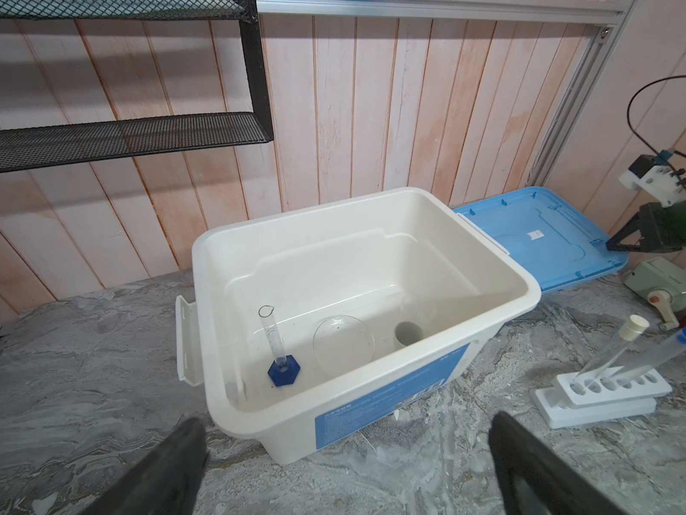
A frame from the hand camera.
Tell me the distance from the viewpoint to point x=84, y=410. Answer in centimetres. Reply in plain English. Along the camera's viewing axis, point x=84, y=410 is 36.0 centimeters out.
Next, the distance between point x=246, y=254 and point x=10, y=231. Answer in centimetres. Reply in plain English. The segment joining point x=246, y=254 and point x=10, y=231 has a length of 34.1 centimeters.
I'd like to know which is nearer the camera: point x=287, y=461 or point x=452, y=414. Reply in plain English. Between point x=287, y=461 and point x=452, y=414, the one more in the foreground is point x=287, y=461.
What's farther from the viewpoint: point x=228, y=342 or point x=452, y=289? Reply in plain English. When point x=228, y=342 and point x=452, y=289 are compared by camera distance, the farther is point x=452, y=289.
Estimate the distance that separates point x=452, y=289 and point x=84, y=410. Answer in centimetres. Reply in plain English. In the real scene, point x=452, y=289 and point x=84, y=410 are separated by 49.9 centimeters, point to point.
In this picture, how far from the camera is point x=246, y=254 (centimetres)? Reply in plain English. In this image, the depth of point x=246, y=254 is roughly 38.2 centimeters.
